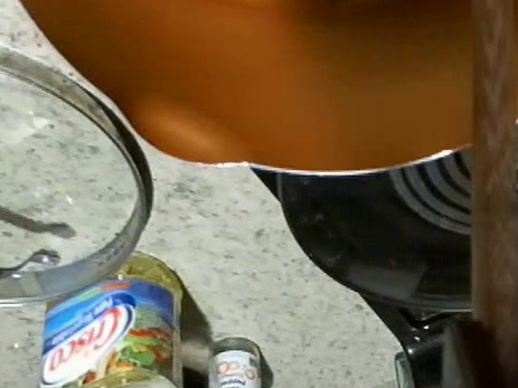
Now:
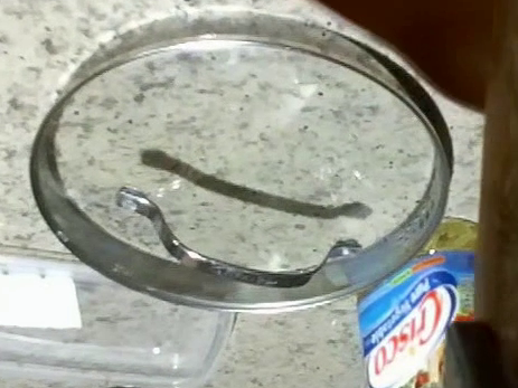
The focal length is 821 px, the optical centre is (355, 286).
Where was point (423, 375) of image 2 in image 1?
[91, 373]
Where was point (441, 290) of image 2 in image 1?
[121, 307]
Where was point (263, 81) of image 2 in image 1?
[4, 103]
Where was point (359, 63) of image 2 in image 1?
[89, 110]
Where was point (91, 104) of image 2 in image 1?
out of view
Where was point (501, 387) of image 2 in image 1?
on the gripper
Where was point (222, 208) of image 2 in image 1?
out of view
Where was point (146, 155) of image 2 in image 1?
out of view
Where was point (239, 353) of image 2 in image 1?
out of view
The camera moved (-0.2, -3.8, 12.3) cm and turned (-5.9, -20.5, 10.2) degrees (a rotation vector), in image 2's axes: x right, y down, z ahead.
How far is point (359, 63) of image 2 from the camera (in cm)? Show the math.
Same point in image 1: (89, 110)
Lens distortion: small
Corrected for the turn = (89, 110) rotated by (5.9, 20.5, -10.2) degrees = (354, 54)
Shift in y = 54 - 63 = -9 px, too small to triangulate
Depth by eye ~ 39.1 cm
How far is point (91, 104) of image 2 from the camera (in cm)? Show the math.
Same point in image 1: out of view, so can't triangulate
Depth by eye ~ 42.3 cm
